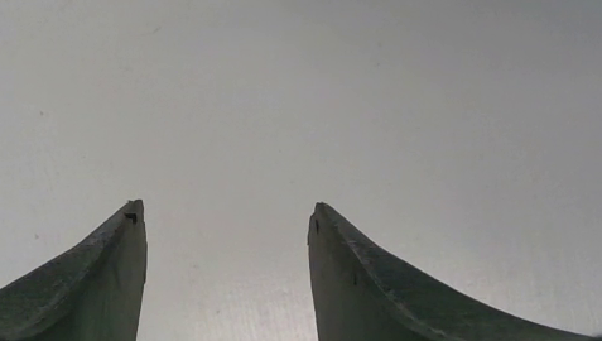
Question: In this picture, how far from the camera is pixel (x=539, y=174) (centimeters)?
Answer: Approx. 22.3 centimeters

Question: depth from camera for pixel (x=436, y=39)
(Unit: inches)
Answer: Approx. 8.8 inches

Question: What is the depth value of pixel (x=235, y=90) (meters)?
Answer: Approx. 0.250 meters

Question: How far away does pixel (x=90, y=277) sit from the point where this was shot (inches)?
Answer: Approx. 3.5 inches

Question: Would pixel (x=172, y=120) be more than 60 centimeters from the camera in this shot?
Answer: No

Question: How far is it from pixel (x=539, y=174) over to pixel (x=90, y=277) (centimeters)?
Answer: Approx. 18.4 centimeters

